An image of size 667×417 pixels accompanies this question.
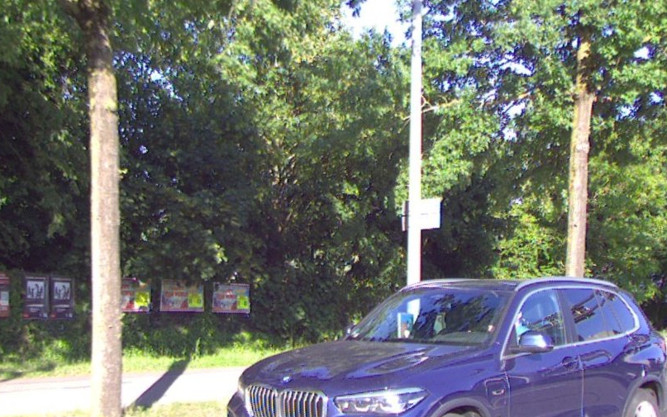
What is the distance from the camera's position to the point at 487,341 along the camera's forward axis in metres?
6.69

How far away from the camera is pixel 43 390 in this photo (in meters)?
10.8

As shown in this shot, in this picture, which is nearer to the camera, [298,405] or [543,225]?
[298,405]

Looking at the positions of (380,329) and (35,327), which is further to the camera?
(35,327)

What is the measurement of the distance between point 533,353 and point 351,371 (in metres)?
1.72

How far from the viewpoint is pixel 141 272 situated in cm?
1613

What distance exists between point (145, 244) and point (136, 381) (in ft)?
16.9

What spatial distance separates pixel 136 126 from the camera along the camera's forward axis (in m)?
16.9

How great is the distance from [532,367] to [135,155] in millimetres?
12767

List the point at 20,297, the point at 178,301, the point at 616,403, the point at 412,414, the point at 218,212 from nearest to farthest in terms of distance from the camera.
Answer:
the point at 412,414, the point at 616,403, the point at 20,297, the point at 218,212, the point at 178,301

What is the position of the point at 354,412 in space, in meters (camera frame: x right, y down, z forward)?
(0.15, 1.38, 5.75)

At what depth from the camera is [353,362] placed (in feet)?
19.9

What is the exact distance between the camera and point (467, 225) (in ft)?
87.9

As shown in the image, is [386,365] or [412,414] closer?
[412,414]

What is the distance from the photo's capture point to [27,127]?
1570cm

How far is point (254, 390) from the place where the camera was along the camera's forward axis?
666 centimetres

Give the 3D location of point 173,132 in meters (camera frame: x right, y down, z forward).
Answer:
(-3.23, -1.46, 16.45)

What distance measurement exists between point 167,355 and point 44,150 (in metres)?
4.46

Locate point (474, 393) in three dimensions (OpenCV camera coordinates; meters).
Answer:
(1.00, 1.29, 5.98)

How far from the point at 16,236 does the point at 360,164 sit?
8.22 meters

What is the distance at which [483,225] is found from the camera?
1053 inches

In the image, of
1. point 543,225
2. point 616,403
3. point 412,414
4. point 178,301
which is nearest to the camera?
point 412,414

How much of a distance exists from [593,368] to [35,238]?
11802mm
